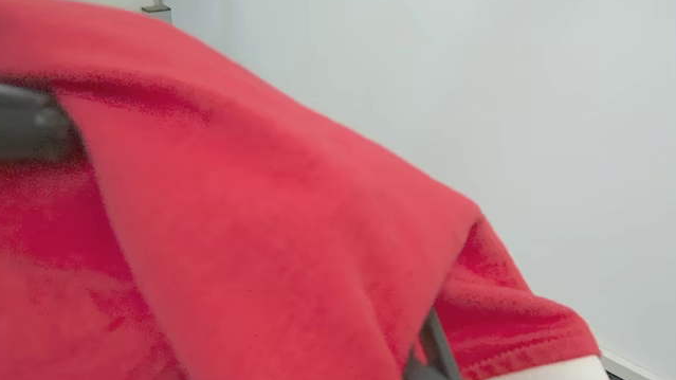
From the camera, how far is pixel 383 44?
32.49 inches

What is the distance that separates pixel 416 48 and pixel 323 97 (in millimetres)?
225

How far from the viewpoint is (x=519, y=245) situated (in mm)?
743

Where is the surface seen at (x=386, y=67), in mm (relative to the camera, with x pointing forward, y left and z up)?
(834, -76, 189)

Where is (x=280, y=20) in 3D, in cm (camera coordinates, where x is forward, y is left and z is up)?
(97.1, 9.8, 29.4)

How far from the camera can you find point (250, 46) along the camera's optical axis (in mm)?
1054

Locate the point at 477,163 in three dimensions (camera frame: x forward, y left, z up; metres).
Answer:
(0.764, -0.206, 0.040)

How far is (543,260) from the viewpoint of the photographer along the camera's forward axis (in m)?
0.727

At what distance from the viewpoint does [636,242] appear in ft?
2.043

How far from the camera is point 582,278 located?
2.262 ft

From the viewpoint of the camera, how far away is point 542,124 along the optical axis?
67.4cm

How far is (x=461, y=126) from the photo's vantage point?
2.511 feet

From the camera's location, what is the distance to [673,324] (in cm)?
61.1
